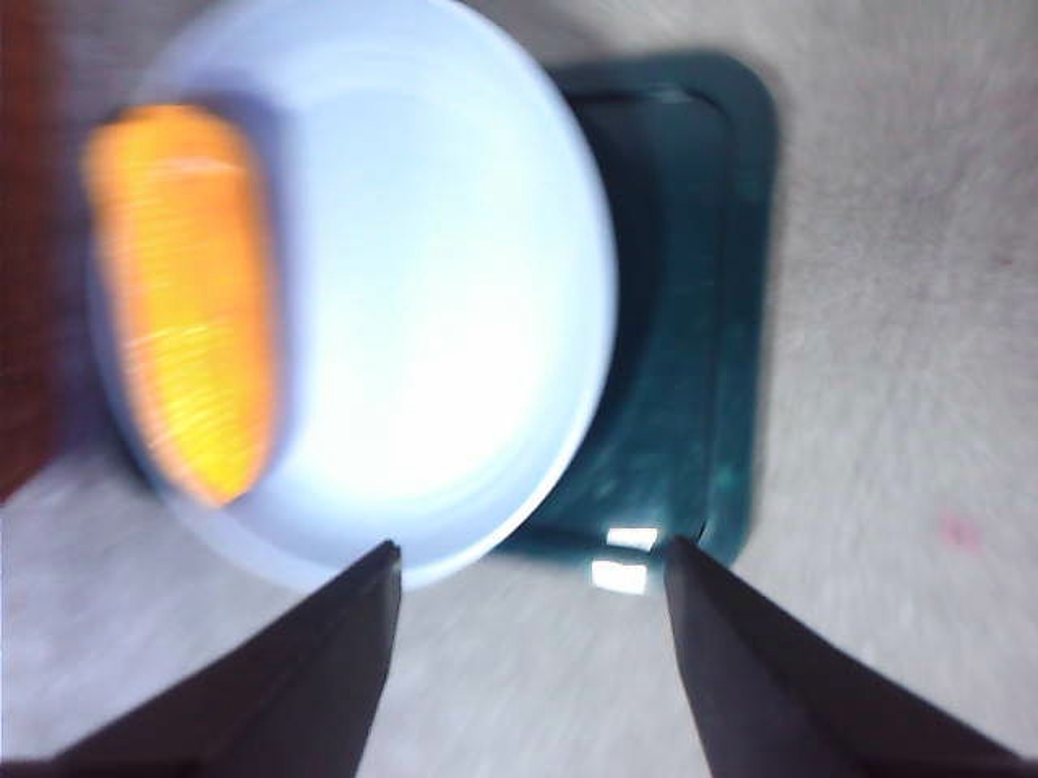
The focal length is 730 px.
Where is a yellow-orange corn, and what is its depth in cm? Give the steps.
Pixel: (174, 182)
Opposite edges: (160, 105), (228, 500)
Span in pixels = √((228 - 160)² + (500 - 105)²) = 401 px
Physical span ≈ 13.8 cm
Depth = focal length · physical span / span in pixels = 730 · 13.8 / 401 = 25.1 cm
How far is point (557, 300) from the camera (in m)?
0.229
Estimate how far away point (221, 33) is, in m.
0.248
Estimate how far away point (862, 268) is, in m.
0.206
